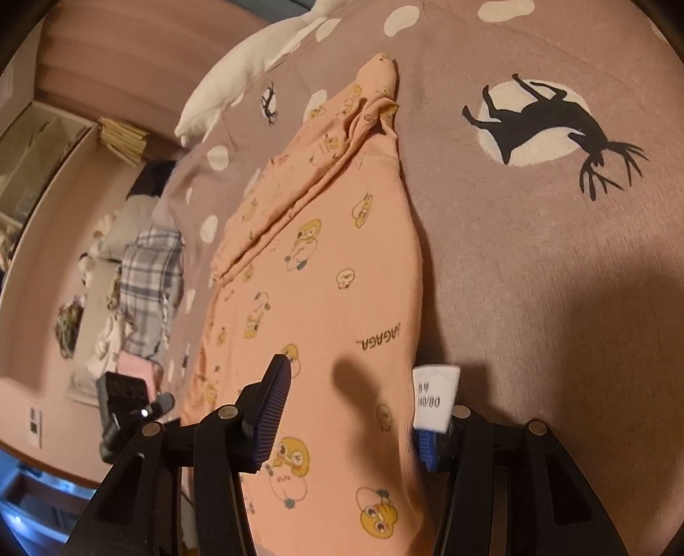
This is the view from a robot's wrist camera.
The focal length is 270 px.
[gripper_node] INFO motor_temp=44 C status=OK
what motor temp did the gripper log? The gripper logged a motor temperature of 44 C.
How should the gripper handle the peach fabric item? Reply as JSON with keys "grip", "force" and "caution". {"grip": "pinch a fold of the fabric between both fingers", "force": "light", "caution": "avoid grabbing the bedding underneath or pulling on the tag"}
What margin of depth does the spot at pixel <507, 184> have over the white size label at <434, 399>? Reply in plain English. The distance from the camera to the spot at pixel <507, 184> exceeds that to the white size label at <434, 399> by 2.1 cm.
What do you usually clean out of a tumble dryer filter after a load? Lint
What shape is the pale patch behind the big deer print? Roughly round
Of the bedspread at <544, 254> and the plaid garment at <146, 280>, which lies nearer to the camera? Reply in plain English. Measured from the camera, the closer of the bedspread at <544, 254> and the plaid garment at <146, 280> is the bedspread.
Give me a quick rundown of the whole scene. A black two-finger gripper is over a peach, cartoon-print piece of fabric lying on a mauve bedspread with pale spots and dark deer. A white pillow is at the far end of the bed. Off to the left are a plaid cloth, other soft items and some shelving, and the view is tilted.
